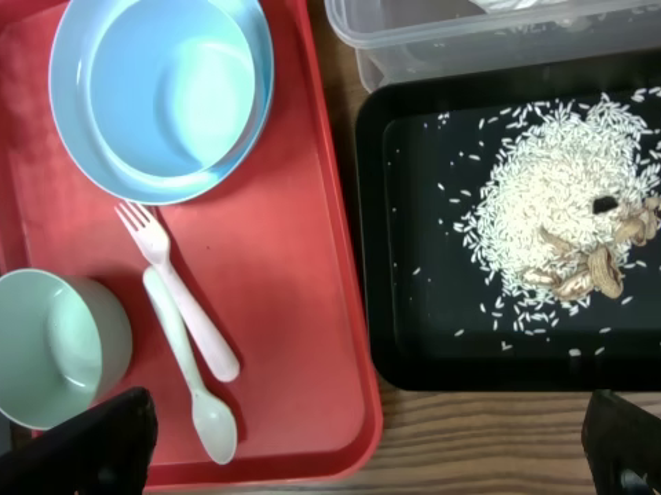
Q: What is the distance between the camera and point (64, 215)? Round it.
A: The camera is 39 centimetres from point (64, 215).
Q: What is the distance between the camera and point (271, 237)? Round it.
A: The camera is 33 centimetres from point (271, 237).
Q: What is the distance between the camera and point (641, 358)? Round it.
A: The camera is 26 centimetres from point (641, 358).
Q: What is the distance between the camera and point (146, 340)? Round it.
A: The camera is 37 centimetres from point (146, 340).
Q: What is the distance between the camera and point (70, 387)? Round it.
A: The camera is 39 centimetres from point (70, 387).
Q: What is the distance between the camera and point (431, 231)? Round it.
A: The camera is 30 centimetres from point (431, 231).
